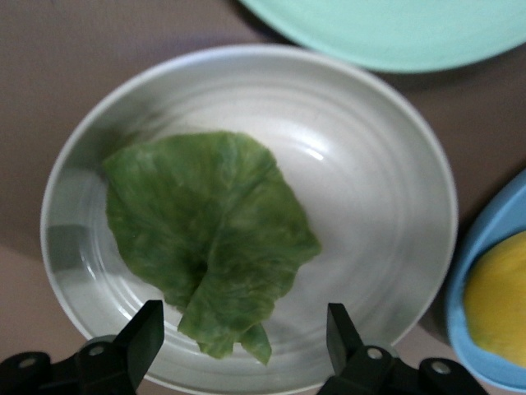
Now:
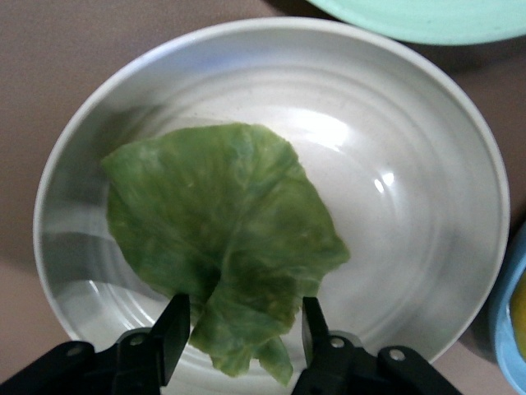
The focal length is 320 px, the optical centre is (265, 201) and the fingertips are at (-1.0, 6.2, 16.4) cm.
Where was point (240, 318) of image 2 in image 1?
[225, 306]
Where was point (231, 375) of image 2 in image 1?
[216, 357]
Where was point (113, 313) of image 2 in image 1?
[109, 299]
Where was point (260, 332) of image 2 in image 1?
[243, 319]
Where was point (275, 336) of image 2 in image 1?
[257, 322]
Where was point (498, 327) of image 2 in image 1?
[451, 313]
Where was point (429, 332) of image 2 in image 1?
[393, 316]
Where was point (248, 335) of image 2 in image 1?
[232, 322]
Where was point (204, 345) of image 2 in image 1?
[191, 331]
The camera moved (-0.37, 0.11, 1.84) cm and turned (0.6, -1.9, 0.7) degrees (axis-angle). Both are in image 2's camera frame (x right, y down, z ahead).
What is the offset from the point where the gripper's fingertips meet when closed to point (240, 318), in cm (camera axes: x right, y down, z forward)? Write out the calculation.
In image 1: (225, 306)
Lens distortion: small, but the shift is too small to rely on once the turn is undone
Depth by eye: about 14.9 cm
Right of the camera = (x - centre x) * depth / focal length = (240 - 265) * 14.9 / 320 = -1.2 cm
Down from the camera = (y - centre y) * depth / focal length = (318 - 201) * 14.9 / 320 = 5.4 cm
From the fingertips = (right, down, depth) - fingertips = (-1.2, 5.4, 14.9) - (-1.0, 6.2, 16.4) = (-0.2, -0.8, -1.5) cm
Would the fingertips close on that exact spot? yes
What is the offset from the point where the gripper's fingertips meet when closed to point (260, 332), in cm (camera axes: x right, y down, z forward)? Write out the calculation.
In image 1: (243, 319)
Lens distortion: small, but the shift is too small to rely on once the turn is undone
Depth by eye: about 15.4 cm
Right of the camera = (x - centre x) * depth / focal length = (260 - 265) * 15.4 / 320 = -0.2 cm
Down from the camera = (y - centre y) * depth / focal length = (332 - 201) * 15.4 / 320 = 6.3 cm
From the fingertips = (right, down, depth) - fingertips = (-0.2, 6.3, 15.4) - (-1.0, 6.2, 16.4) = (0.8, 0.1, -1.0) cm
Would the fingertips close on that exact spot? yes
